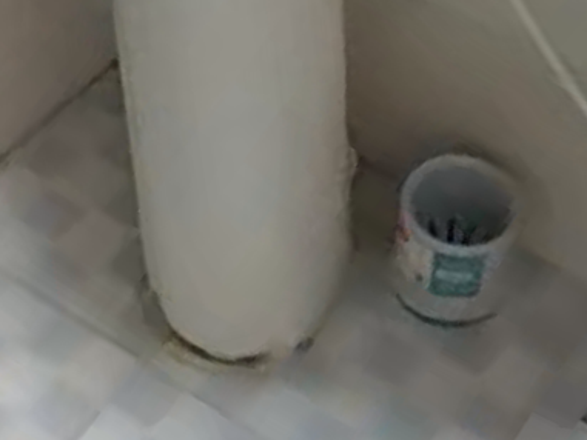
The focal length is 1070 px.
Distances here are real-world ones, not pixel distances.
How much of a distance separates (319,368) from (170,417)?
14.1 centimetres

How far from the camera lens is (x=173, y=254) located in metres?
1.059

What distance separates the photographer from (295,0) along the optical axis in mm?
865

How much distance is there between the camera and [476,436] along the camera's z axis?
924 millimetres

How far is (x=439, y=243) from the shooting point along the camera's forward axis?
2.972 feet

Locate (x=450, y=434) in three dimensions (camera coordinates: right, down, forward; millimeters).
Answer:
(137, 188, 922)

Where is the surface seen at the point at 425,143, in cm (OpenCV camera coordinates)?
(12.7, -7.3, 103.0)

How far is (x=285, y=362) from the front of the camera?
96.0 cm

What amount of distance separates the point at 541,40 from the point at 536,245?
12.10 inches

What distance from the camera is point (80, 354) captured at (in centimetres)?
96.7

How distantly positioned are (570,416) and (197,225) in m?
0.393

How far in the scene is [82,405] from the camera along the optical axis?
930mm

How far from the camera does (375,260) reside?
1000 mm

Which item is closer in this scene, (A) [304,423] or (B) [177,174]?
(A) [304,423]

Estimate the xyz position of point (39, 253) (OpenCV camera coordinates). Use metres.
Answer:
(-0.242, 0.032, 1.041)

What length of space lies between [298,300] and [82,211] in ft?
0.745

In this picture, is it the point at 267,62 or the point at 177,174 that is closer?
the point at 267,62

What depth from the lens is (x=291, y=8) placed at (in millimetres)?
872

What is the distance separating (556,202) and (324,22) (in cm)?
28.7

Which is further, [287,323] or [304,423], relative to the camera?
[287,323]

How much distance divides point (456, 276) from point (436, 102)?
0.165m
